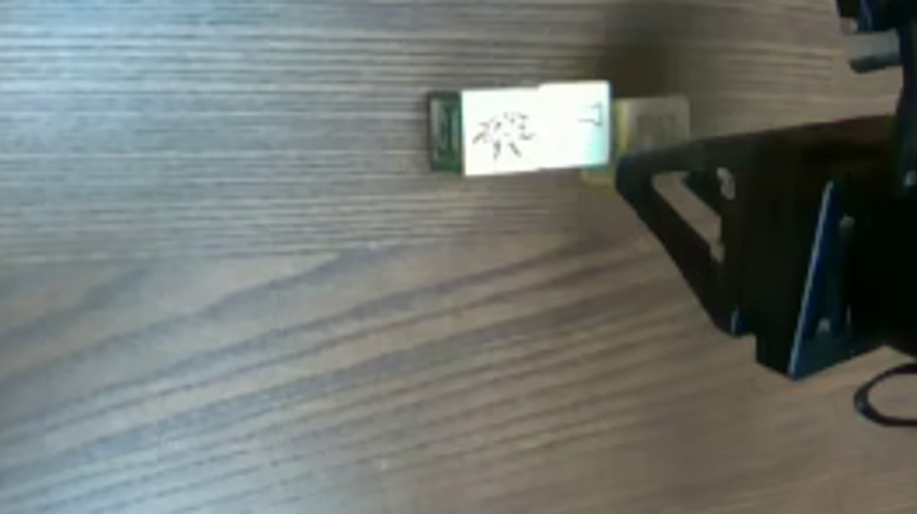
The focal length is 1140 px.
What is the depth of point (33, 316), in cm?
37.5
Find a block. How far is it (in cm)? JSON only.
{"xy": [502, 131], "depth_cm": 40.0}
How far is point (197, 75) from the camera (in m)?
0.388
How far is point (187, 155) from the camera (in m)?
0.390
